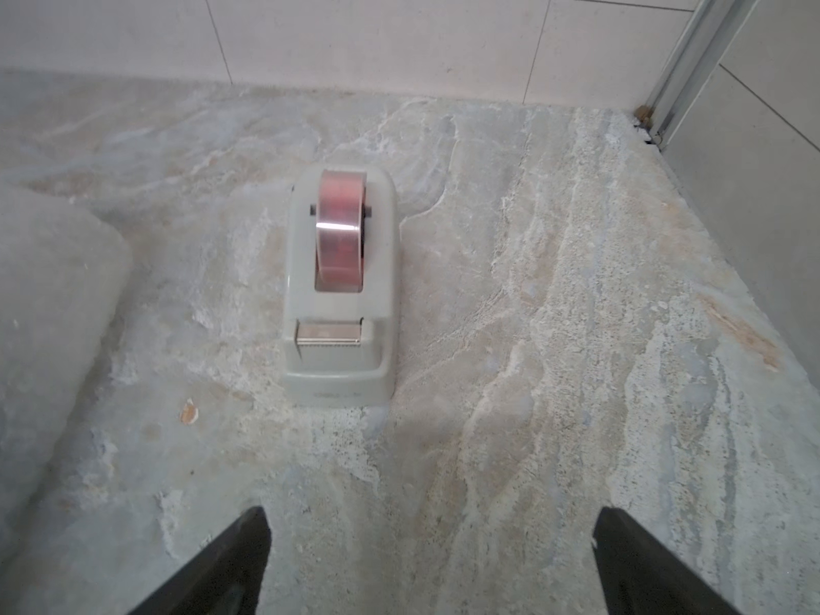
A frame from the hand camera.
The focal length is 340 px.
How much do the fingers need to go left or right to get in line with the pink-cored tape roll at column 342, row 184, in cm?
left: 4
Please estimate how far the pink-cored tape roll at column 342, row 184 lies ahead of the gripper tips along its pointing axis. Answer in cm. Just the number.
11
